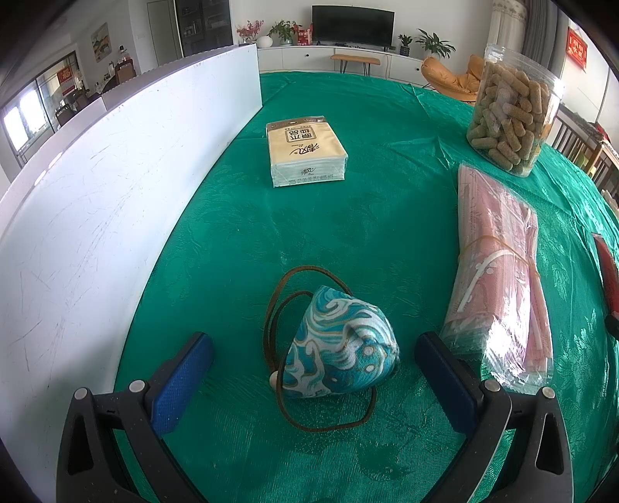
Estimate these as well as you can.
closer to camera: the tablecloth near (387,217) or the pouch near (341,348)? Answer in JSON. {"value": "pouch"}
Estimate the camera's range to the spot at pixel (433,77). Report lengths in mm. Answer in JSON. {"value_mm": 1141}
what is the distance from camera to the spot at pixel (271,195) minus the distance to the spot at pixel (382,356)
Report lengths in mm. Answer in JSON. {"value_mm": 86}
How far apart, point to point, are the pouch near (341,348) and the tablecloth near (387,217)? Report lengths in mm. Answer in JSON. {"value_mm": 105}
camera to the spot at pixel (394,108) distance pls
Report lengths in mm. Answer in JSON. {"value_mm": 275}
